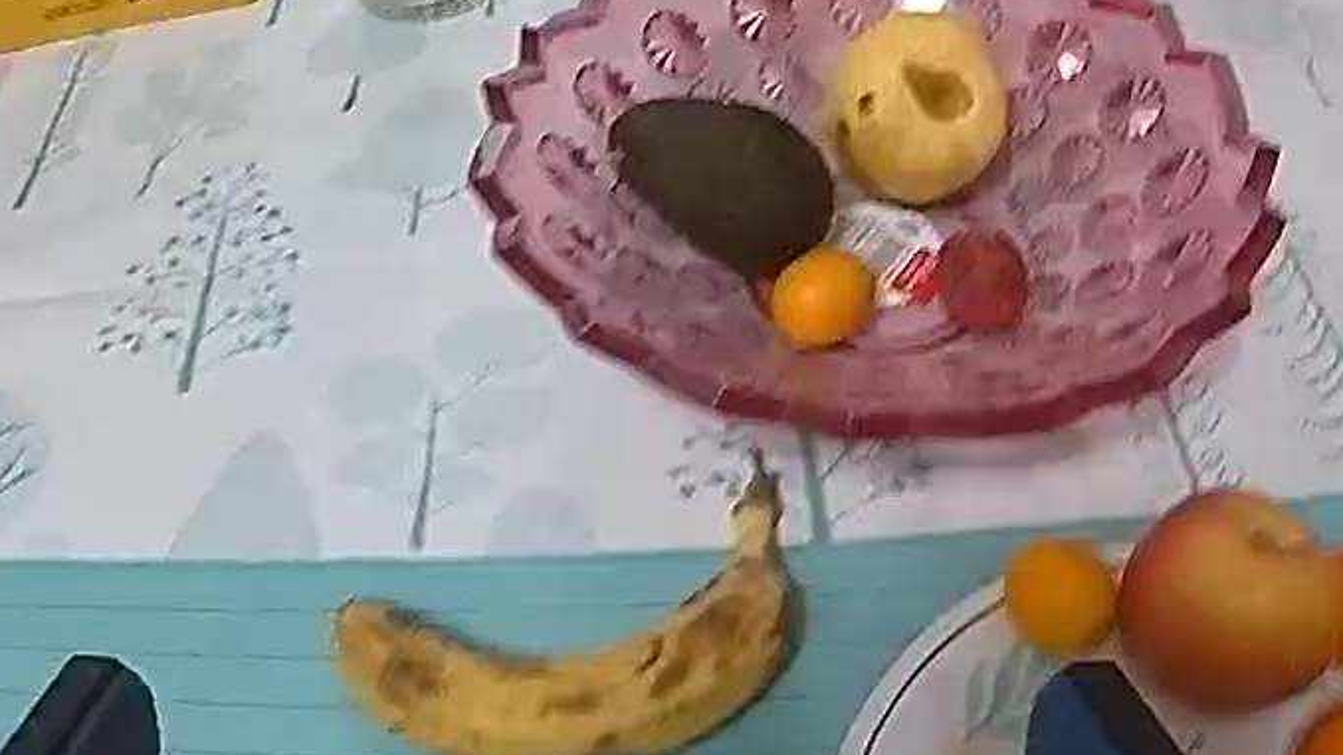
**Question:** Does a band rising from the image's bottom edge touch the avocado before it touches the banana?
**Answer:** no

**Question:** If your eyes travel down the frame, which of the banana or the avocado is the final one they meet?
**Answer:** the banana

